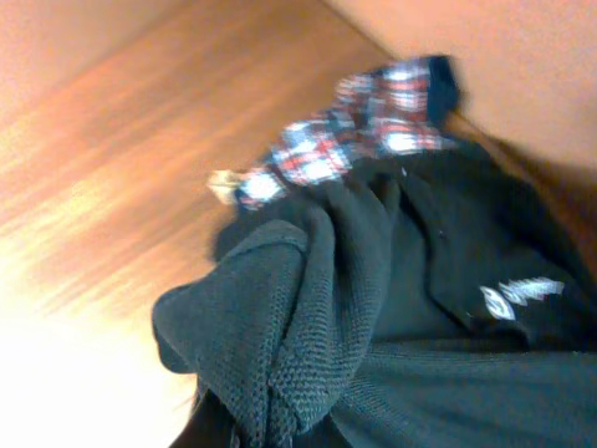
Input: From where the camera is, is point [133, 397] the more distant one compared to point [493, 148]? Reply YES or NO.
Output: NO
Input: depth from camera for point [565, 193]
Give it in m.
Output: 0.394
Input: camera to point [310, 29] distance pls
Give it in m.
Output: 0.472
